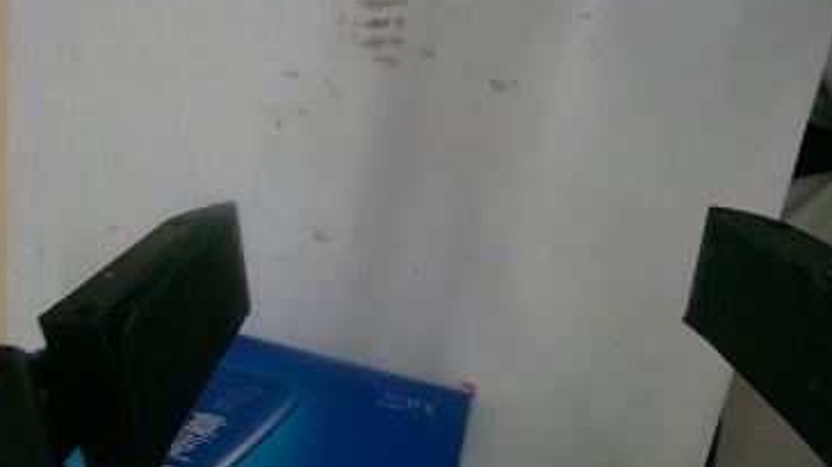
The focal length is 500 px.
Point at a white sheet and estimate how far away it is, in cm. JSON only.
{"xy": [573, 162], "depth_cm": 28.1}
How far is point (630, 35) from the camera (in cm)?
26.6
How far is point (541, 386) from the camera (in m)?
0.30
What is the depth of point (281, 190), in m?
0.32
